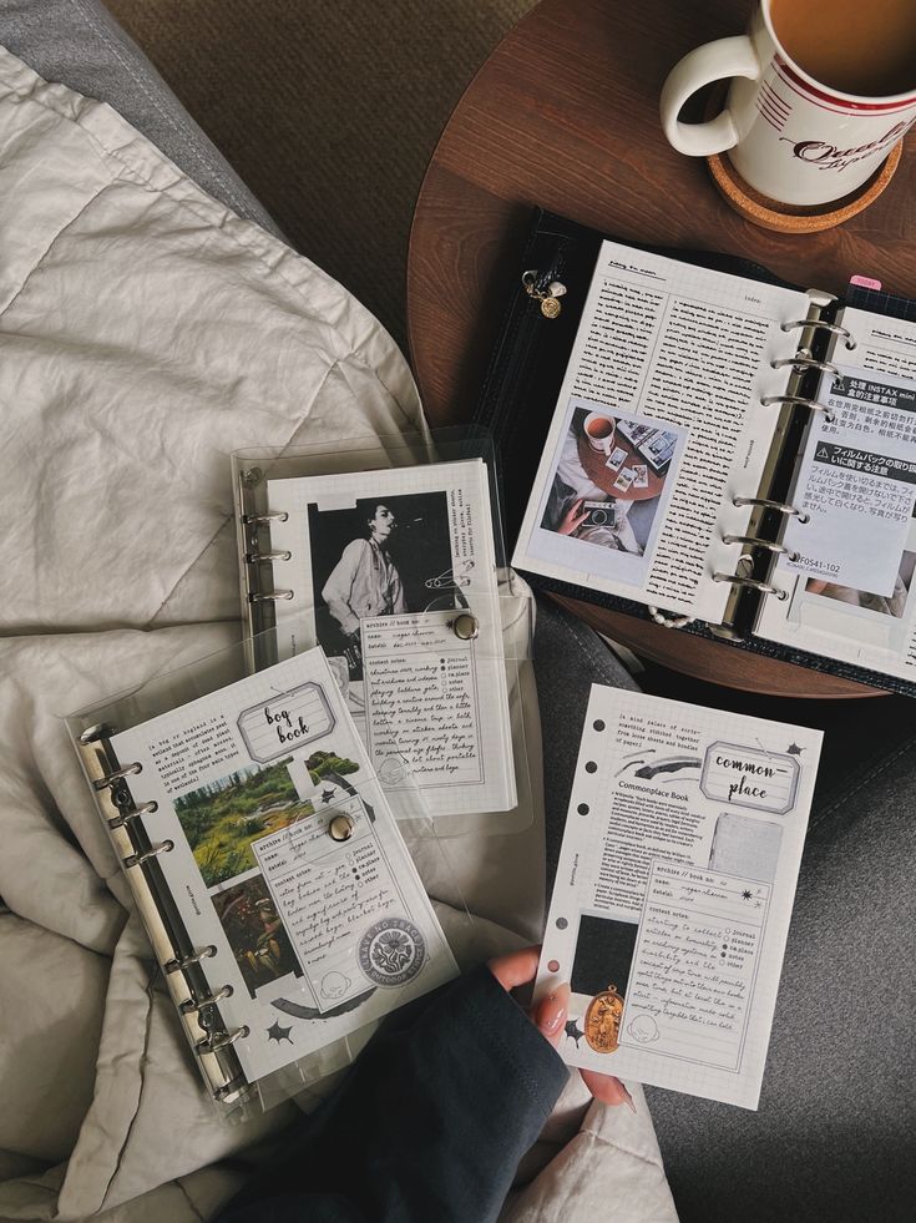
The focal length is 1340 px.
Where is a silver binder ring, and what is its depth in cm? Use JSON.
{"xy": [823, 328], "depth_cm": 59.9}
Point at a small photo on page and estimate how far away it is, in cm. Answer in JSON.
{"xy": [608, 491], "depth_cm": 60.1}
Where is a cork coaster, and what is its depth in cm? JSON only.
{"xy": [791, 212], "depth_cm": 60.1}
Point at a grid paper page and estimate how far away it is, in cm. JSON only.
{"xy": [676, 892], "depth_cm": 61.8}
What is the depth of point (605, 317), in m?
0.609
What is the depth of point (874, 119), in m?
0.520
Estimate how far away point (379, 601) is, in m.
0.621
